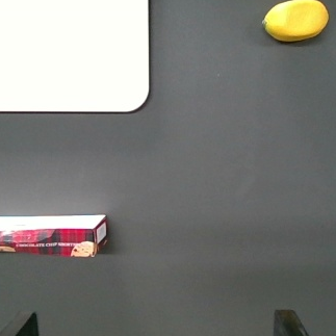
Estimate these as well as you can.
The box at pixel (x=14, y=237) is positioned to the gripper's left.
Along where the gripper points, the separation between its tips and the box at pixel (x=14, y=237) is 36.0cm.
